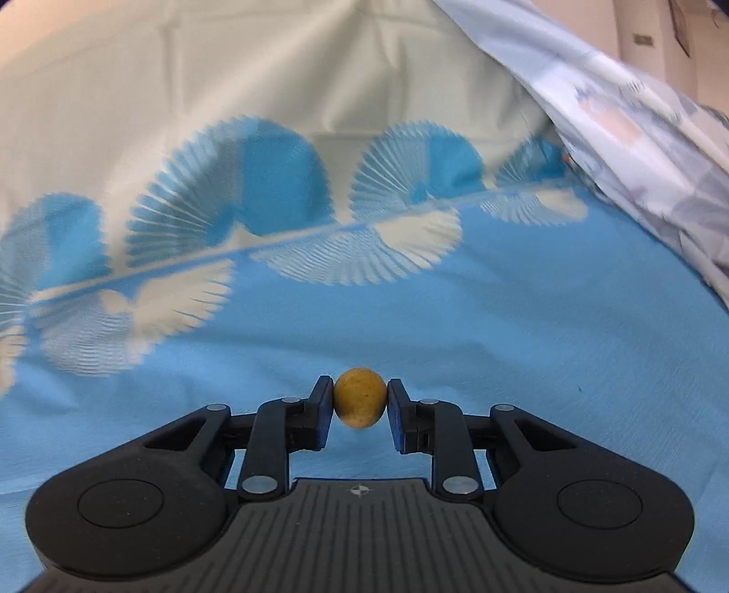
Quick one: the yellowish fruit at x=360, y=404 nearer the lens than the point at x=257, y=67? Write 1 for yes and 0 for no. 1
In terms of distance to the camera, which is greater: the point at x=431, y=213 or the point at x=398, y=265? The point at x=431, y=213
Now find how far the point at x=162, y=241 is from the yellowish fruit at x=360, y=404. 33.2 centimeters
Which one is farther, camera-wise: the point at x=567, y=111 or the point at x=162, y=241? The point at x=567, y=111
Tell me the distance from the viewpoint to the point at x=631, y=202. 42.9 centimeters
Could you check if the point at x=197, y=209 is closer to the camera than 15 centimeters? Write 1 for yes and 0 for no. 0
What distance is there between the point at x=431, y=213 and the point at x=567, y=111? 31.1 centimeters
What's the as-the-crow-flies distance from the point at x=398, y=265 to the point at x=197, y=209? 23.7 centimeters
